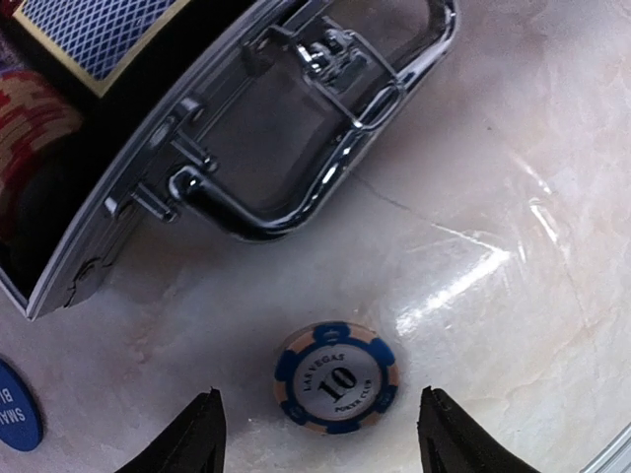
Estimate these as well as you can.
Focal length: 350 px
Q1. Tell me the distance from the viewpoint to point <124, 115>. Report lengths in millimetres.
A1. I'd estimate 66 mm.

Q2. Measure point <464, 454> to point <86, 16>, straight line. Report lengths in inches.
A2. Roughly 5.8 in.

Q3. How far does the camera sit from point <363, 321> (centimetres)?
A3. Around 10.6 cm.

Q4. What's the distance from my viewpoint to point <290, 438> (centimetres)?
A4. Maybe 10.7 cm.

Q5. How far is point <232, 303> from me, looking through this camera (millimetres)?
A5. Estimated at 103 mm.

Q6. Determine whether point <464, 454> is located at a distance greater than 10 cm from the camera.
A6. nope

